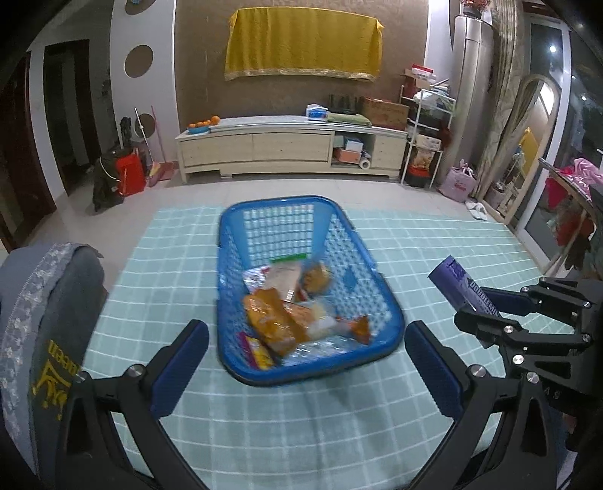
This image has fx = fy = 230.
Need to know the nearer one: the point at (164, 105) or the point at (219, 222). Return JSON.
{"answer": "point at (219, 222)"}

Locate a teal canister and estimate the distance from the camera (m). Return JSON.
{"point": null, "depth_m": null}

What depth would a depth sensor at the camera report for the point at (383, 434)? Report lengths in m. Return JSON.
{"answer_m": 0.21}

